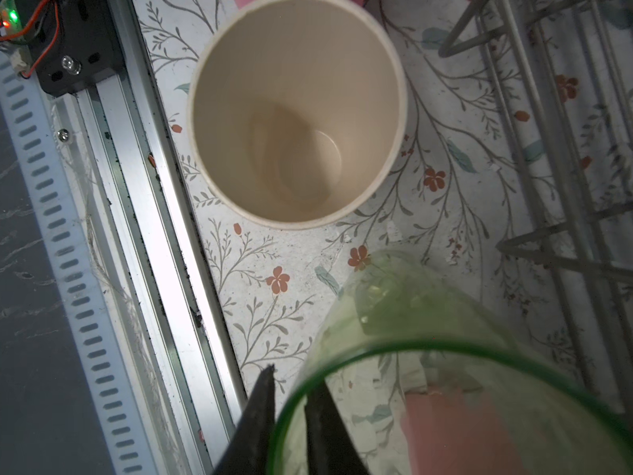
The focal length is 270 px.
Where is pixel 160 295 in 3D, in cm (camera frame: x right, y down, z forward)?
(-13.1, 4.5, 21.2)

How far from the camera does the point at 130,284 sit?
0.209 meters

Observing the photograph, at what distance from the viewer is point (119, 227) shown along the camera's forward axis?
20.7cm

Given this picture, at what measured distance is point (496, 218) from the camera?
0.195m

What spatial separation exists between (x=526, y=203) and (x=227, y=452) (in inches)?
8.66

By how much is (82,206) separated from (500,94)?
0.324 meters

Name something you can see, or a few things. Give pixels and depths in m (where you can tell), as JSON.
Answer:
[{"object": "green glass", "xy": [418, 329]}, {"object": "beige cup", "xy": [294, 124], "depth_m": 0.181}]

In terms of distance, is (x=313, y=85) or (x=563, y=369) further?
(x=563, y=369)

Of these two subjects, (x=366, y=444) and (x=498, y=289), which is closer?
(x=366, y=444)

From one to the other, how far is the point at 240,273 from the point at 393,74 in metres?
0.163

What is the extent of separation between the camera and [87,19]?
187mm

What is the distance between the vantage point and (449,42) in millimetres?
185

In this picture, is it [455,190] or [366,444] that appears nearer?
[366,444]

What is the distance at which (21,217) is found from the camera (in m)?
0.207

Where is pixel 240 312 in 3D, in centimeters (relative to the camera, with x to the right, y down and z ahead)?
(-6.2, 5.5, 20.8)

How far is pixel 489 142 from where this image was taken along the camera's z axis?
0.192 meters

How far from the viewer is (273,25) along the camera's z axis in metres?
0.099

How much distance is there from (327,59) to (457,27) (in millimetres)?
125
